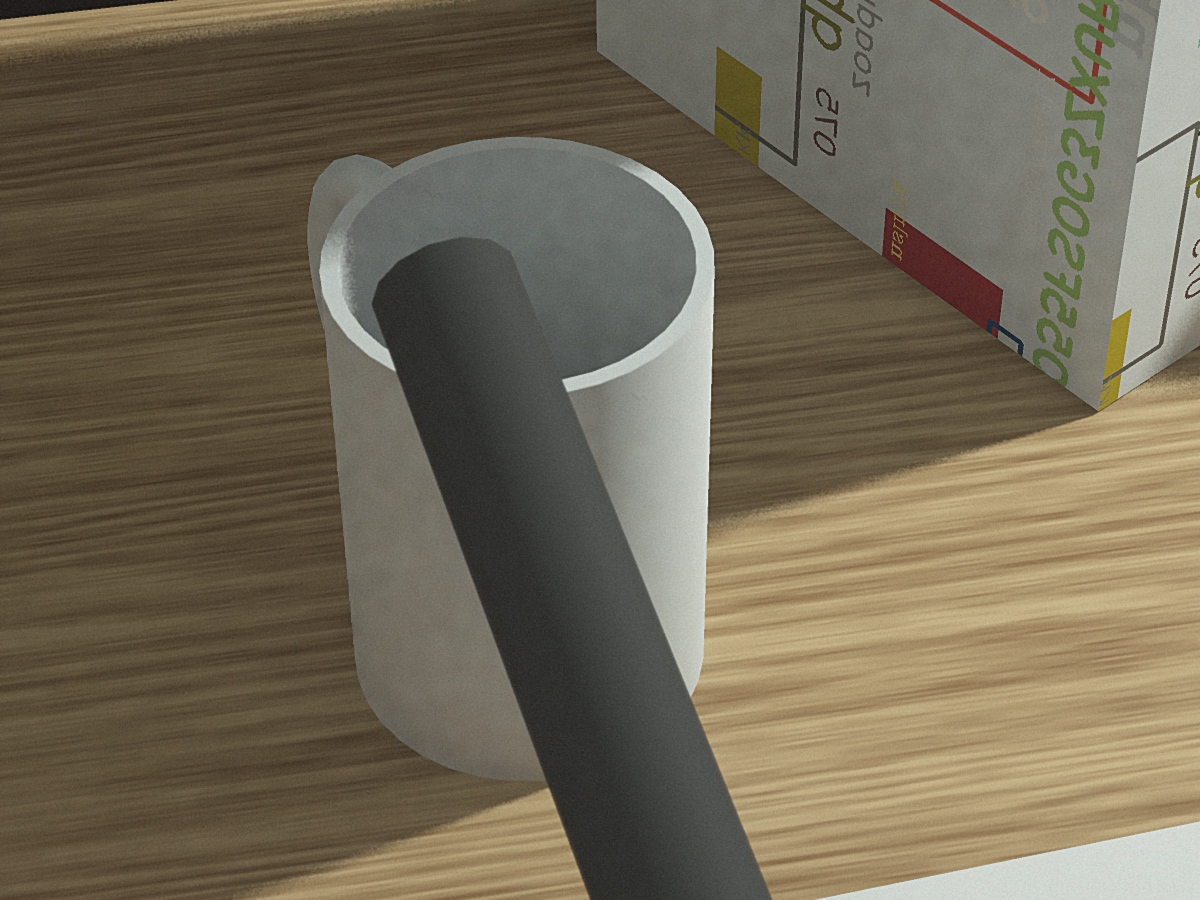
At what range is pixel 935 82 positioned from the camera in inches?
24.07

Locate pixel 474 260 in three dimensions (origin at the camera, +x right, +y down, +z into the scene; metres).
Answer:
(-0.018, -0.027, 0.431)

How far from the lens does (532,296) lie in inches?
21.83

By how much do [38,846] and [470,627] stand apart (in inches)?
3.51

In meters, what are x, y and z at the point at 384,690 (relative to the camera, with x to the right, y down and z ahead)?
(-0.039, 0.044, 0.555)

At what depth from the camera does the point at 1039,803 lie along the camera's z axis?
1.801 ft

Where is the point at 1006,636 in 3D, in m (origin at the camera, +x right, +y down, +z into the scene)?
(0.077, 0.035, 0.578)

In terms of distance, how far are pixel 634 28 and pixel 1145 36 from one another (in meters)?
0.163

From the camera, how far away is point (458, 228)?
1.772 feet

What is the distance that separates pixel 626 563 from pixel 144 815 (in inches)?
6.78

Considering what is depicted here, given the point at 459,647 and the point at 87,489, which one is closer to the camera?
the point at 459,647

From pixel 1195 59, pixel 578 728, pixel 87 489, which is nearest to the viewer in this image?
pixel 578 728

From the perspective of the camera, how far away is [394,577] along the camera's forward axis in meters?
0.527

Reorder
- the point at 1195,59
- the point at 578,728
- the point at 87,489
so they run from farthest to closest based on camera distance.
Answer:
1. the point at 87,489
2. the point at 1195,59
3. the point at 578,728

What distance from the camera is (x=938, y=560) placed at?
1.942 feet

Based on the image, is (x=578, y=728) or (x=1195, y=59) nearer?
(x=578, y=728)

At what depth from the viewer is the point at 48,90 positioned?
698 millimetres

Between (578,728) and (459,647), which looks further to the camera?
(459,647)

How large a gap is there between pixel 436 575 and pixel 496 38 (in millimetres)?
225

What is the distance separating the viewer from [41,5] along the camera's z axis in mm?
748

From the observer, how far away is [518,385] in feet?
1.374

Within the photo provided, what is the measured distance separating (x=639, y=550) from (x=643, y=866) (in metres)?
0.146

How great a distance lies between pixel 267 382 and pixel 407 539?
0.121 m
